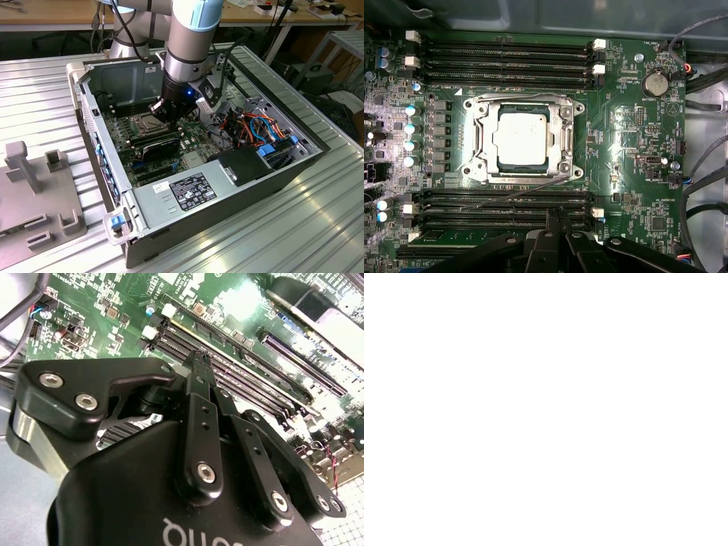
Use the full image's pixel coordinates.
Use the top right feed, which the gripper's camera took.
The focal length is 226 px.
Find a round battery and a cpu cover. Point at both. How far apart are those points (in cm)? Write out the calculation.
Round battery: at (656, 83), depth ~ 19.2 cm
Cpu cover: at (480, 136), depth ~ 18.6 cm
Gap in the image plane ~ 15.6 cm
Depth gap = 19.2 - 18.6 = 0.6 cm
Straight-line distance = sqrt(gap in the image plane**2 + depth gap**2) = sqrt(15.6**2 + 0.6**2) = 15.6 cm
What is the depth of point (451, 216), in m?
0.186
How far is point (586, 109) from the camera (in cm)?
19.6
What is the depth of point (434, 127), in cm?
18.3
